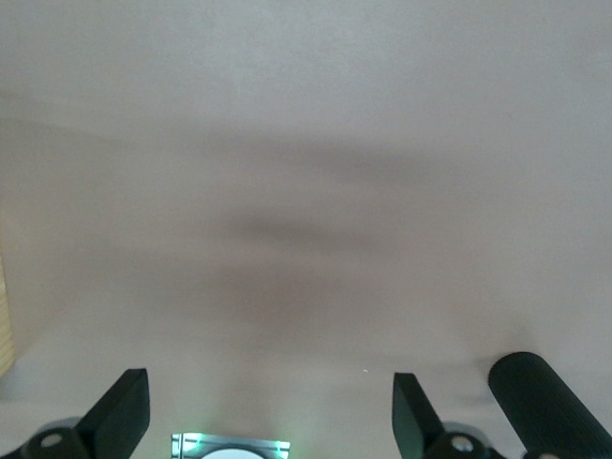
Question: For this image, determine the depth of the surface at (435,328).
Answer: 62.0cm

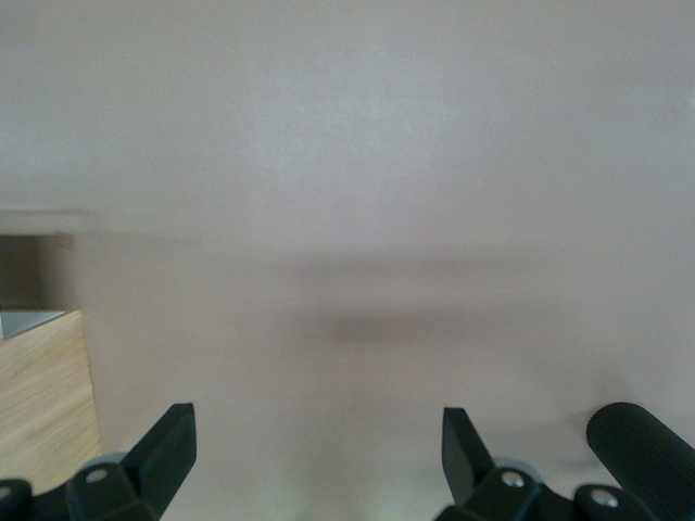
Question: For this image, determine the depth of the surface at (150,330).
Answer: 60.5cm

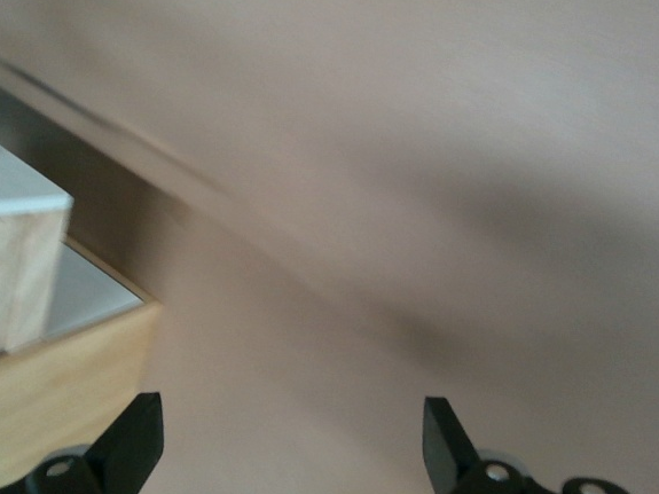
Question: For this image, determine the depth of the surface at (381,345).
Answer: 34.2cm

